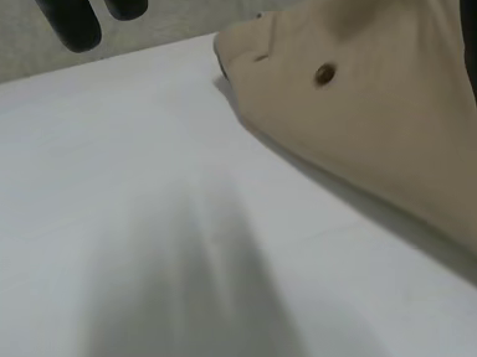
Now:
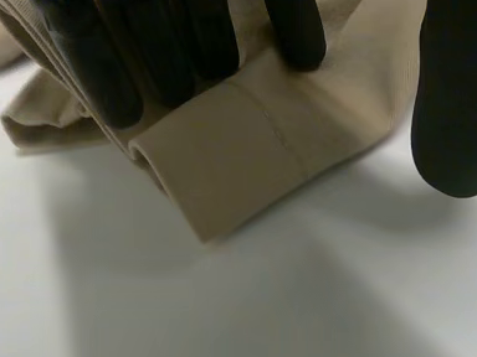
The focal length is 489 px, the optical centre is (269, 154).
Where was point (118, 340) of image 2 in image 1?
out of view
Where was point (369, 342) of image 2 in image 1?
out of view
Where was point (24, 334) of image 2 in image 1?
out of view
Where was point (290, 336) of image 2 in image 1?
out of view
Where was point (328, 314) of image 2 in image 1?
out of view
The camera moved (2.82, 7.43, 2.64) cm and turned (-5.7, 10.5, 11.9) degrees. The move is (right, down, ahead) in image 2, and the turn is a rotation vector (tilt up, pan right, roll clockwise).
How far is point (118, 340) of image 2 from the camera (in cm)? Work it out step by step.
Same point in image 1: out of view, so can't triangulate
Depth ≈ 22.8 cm
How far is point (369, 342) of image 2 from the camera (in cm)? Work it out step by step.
Same point in image 1: out of view, so can't triangulate
Depth ≈ 20.5 cm
